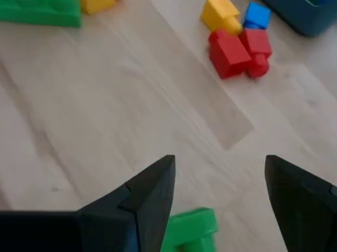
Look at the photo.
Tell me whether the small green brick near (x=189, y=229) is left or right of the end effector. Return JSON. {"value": "left"}
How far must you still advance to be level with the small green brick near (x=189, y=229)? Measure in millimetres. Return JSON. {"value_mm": 48}
